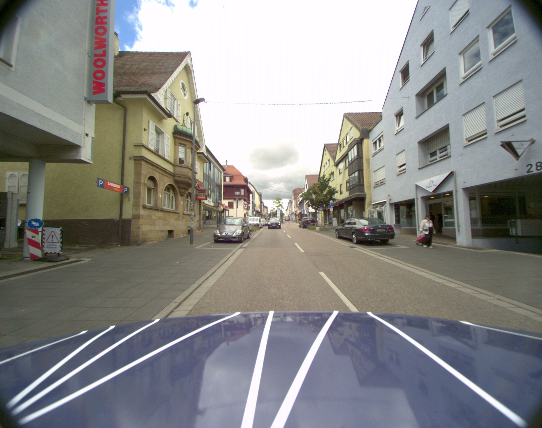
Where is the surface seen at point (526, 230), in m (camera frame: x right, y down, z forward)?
(11.65, 0.64, 8.73)

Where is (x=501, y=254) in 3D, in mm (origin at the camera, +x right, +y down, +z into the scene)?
(9081, 1495, 7519)

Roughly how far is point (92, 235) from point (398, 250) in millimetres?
15038

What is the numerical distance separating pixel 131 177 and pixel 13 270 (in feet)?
17.8

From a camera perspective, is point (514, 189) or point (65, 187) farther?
point (514, 189)

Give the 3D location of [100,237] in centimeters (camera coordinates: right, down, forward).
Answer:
(-855, 104, 947)

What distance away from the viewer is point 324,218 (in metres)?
34.4

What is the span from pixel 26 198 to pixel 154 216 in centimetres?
584

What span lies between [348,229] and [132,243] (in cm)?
1174

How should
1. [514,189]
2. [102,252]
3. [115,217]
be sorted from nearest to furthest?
[102,252] → [115,217] → [514,189]

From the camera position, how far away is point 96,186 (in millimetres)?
7830

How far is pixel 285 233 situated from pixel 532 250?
14734 mm

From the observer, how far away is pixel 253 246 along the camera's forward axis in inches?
429

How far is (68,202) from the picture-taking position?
9592 mm

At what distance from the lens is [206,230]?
22195 millimetres

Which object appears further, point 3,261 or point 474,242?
point 474,242

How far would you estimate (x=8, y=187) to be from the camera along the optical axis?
9596 millimetres

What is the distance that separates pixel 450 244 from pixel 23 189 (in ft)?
72.8

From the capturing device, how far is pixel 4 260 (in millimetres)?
6490

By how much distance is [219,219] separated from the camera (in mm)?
30320

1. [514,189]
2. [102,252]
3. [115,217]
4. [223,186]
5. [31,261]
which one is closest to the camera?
[31,261]

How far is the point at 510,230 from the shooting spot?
908 centimetres

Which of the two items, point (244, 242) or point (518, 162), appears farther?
point (244, 242)
